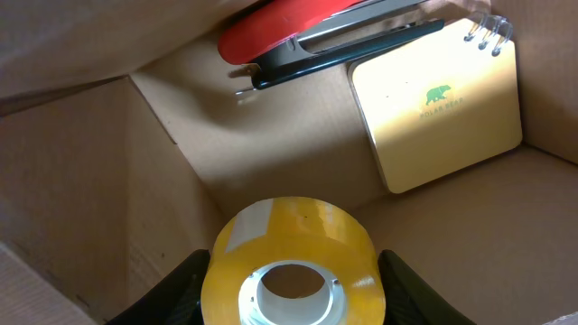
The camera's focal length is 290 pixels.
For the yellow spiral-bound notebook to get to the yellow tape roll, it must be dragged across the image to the left.
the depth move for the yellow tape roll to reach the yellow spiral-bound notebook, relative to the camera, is farther
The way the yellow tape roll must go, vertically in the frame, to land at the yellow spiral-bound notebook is up.
